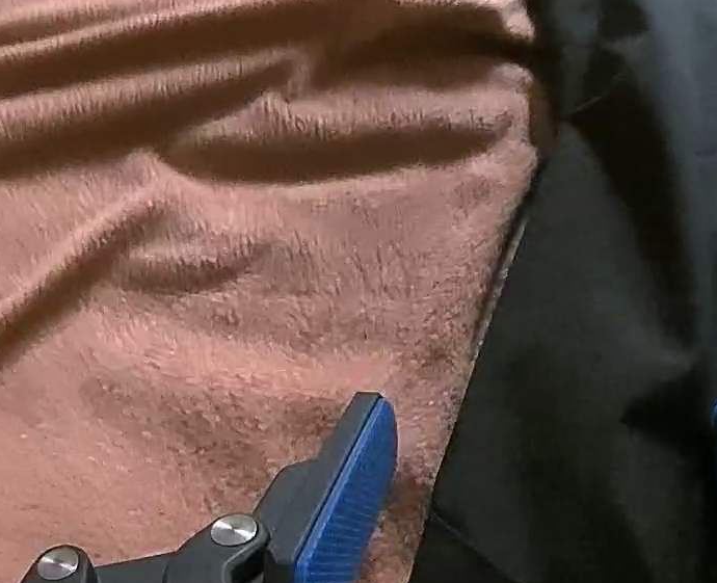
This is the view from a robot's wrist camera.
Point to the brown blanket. (127,97)
